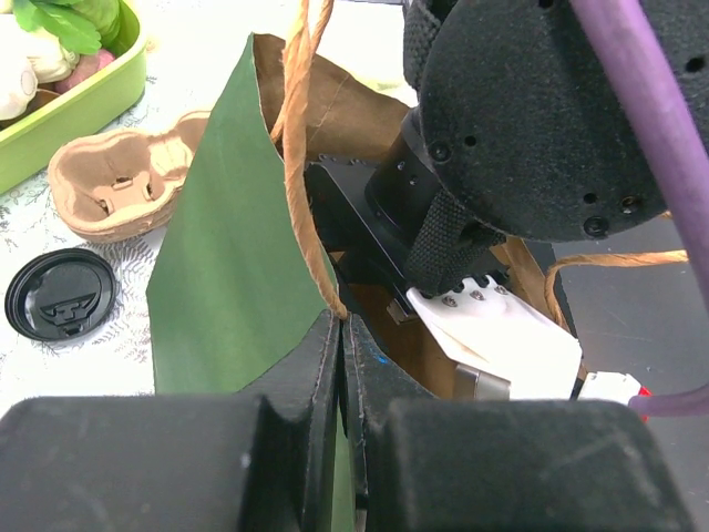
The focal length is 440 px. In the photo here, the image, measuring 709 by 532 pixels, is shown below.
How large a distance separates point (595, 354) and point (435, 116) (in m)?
0.451

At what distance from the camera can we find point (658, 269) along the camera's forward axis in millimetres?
504

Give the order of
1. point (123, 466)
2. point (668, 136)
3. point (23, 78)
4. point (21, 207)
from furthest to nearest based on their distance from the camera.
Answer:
point (21, 207) > point (23, 78) > point (668, 136) > point (123, 466)

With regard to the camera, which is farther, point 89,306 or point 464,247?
point 89,306

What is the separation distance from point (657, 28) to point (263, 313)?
0.145m

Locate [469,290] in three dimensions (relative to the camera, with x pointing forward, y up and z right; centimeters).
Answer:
(18.2, -0.9, 5.2)

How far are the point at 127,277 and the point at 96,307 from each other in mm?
39

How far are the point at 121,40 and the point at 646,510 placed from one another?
0.600 meters

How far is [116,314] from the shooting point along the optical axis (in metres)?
0.408

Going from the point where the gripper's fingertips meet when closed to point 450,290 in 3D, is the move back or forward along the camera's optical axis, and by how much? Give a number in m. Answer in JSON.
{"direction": "forward", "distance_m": 0.022}

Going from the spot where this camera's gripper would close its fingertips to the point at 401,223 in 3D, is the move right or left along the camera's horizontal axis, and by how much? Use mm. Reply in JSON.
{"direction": "right", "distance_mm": 24}

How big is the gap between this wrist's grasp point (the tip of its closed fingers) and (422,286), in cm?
3.5

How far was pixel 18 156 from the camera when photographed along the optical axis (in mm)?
411

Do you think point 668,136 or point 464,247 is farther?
point 464,247

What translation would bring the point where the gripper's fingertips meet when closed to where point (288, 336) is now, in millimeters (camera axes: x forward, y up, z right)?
(11, -6, -20)

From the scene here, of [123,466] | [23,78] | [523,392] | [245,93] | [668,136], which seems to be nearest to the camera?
[123,466]

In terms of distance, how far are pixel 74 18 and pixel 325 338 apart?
0.476 meters

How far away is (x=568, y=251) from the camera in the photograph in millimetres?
491

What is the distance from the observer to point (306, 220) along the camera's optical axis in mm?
127

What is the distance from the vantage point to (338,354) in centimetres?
10.7

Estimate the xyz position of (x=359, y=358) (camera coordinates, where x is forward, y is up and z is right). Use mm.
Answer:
(99, -20, 3)

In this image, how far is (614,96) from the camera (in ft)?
0.243

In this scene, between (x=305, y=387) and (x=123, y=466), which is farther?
(x=305, y=387)

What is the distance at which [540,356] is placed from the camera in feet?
0.513

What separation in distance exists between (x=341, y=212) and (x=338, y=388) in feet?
0.335

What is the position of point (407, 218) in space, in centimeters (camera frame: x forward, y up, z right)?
(17.6, 2.1, 2.5)

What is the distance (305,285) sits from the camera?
150 millimetres
